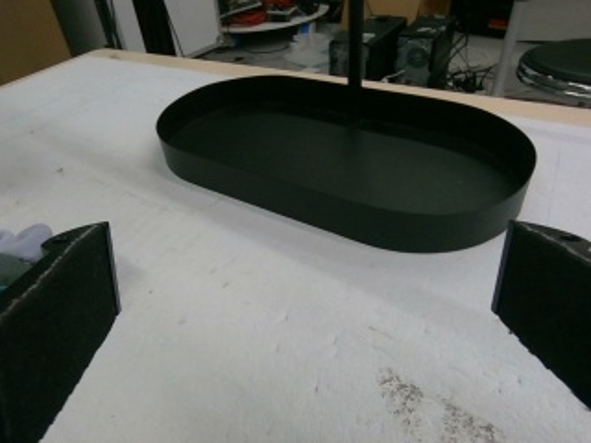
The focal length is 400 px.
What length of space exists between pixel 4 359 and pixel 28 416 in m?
0.01

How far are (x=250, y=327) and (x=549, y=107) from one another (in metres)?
0.34

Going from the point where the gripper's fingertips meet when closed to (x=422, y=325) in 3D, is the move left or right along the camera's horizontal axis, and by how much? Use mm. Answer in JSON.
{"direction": "right", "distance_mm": 62}

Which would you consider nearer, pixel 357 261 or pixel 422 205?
pixel 357 261

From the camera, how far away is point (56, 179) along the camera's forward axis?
0.33 metres

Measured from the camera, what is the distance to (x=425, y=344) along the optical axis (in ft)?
0.64

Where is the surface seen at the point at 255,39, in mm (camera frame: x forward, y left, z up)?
(2625, 264, 1199)

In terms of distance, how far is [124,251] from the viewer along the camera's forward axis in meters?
0.26

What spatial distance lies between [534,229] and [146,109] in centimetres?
43.5

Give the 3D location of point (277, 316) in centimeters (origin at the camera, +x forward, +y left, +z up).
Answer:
(21.0, 0.9, -5.0)

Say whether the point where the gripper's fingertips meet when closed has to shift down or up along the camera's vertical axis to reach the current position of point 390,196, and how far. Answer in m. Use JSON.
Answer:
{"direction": "up", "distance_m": 0.024}

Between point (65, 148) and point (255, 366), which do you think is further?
point (65, 148)

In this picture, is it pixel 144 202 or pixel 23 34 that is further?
pixel 23 34

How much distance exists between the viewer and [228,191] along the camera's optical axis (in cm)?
29.1

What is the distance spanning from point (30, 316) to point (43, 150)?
38.7 cm

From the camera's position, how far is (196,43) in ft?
7.51

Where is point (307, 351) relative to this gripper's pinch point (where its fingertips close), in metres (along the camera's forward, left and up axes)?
(0.081, -0.006, -0.056)

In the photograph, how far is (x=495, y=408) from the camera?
0.558 ft

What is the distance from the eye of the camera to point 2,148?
1.273 feet

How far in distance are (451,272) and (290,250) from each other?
0.300 ft

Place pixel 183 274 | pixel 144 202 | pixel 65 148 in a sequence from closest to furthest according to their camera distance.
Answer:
1. pixel 183 274
2. pixel 144 202
3. pixel 65 148

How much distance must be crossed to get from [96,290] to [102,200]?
9.68 inches

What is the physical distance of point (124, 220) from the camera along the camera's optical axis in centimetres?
28.1

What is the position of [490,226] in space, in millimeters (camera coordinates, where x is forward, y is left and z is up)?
(237, -110, -3)

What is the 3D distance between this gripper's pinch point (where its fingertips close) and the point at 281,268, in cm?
12.6

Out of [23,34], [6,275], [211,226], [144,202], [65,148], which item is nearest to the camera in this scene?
[6,275]

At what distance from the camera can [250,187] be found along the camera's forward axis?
276mm
